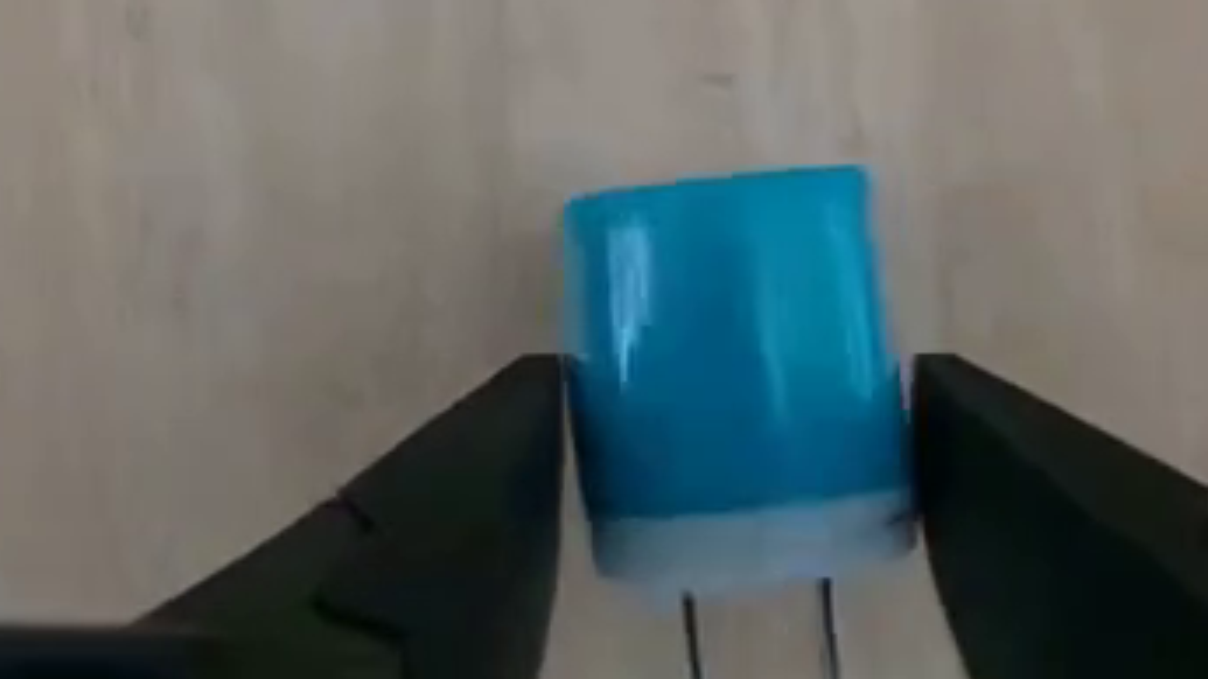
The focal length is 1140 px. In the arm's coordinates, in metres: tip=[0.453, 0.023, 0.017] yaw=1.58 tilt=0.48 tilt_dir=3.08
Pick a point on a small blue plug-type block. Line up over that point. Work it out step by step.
Small blue plug-type block: at (719, 372)
Where the gripper would land: (740, 397)
Gap right in the picture ≈ -0.004 m
Gap up in the picture ≈ 0.003 m
Picture right, in the arm's axes = (cos(yaw), sin(yaw)) = (cos(1.58), sin(1.58)) = (-0.009, 1.000)
Picture up, in the arm's axes = (-sin(yaw), cos(yaw)) = (-1.000, -0.009)
Move = gap right · picture right + gap up · picture up = -0.004 · (-0.009, 1.000) + 0.003 · (-1.000, -0.009) = (-0.003, -0.004) m
Target = tip + move = (0.453, 0.023) + (-0.003, -0.004) = (0.450, 0.019) m
Length of the move = √((-0.003)² + (-0.004)²) = 0.005 m
Already lined up (within 0.02 m)? 0.005 < 0.02, so yes
